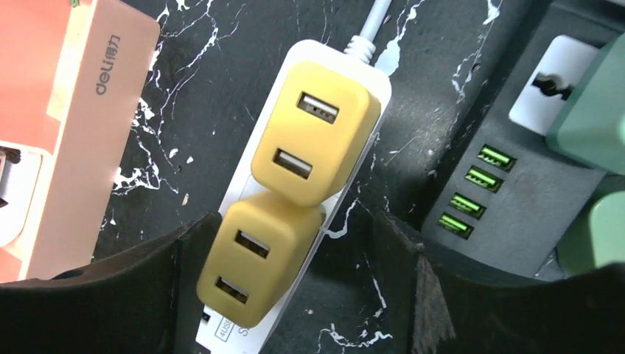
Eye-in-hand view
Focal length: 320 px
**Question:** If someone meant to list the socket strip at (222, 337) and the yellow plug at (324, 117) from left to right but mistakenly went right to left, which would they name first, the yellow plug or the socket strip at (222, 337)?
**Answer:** The yellow plug

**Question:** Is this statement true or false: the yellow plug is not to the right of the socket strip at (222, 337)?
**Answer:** False

